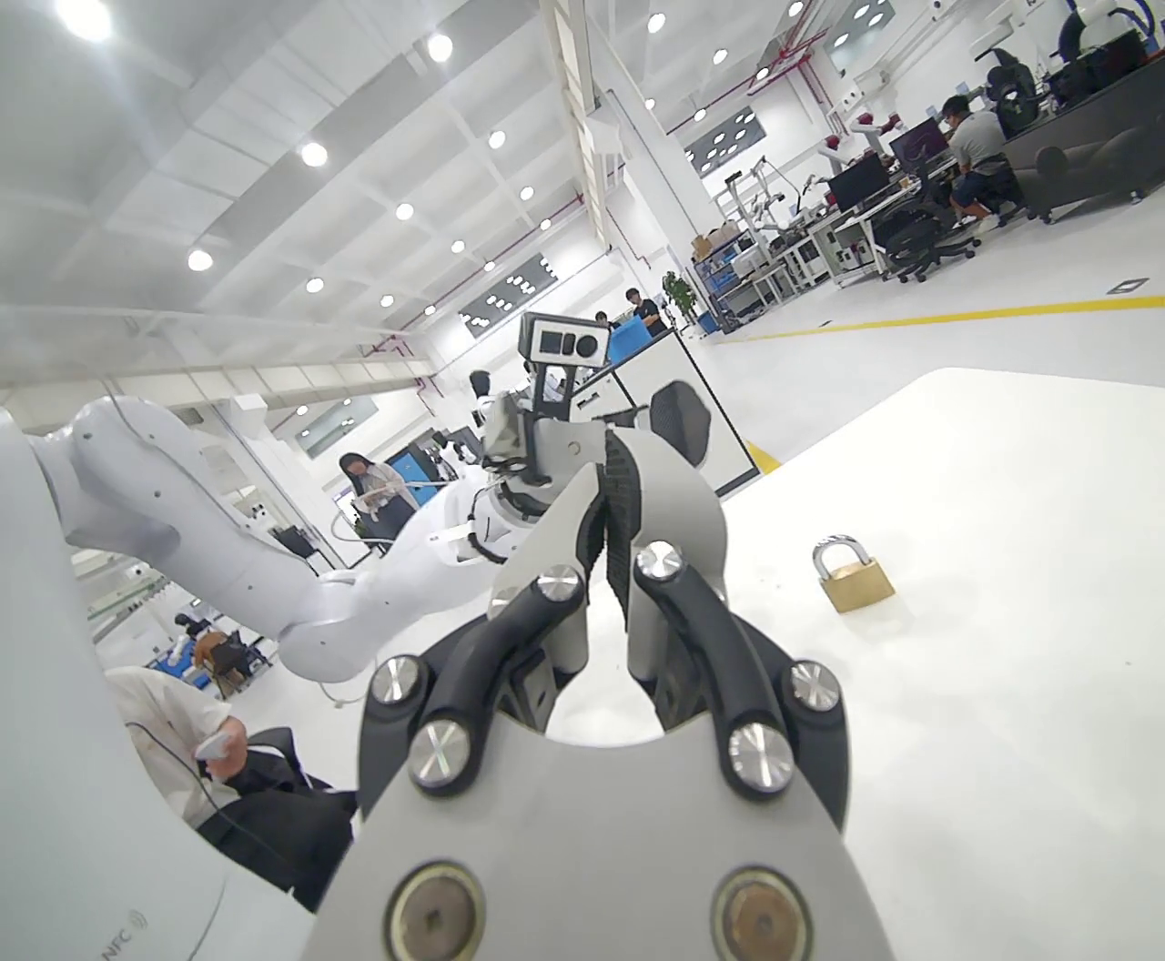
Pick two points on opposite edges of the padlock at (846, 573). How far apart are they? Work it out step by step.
True span ≈ 4.1 cm
Edges: (823, 588), (872, 558)
Span in the image = sqrt((872 - 823)^2 + (588 - 558)^2) = 57 px
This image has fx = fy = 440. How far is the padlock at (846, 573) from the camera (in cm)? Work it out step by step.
Distance = focal length * true span / span in the image = 440 * 4.1 / 57 = 31.6 cm
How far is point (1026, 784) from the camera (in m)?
0.177
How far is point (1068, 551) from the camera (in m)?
0.256
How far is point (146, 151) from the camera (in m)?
2.481
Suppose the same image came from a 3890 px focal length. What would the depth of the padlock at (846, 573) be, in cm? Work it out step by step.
Distance = focal length * true span / span in the image = 3890 * 4.1 / 57 = 279.8 cm
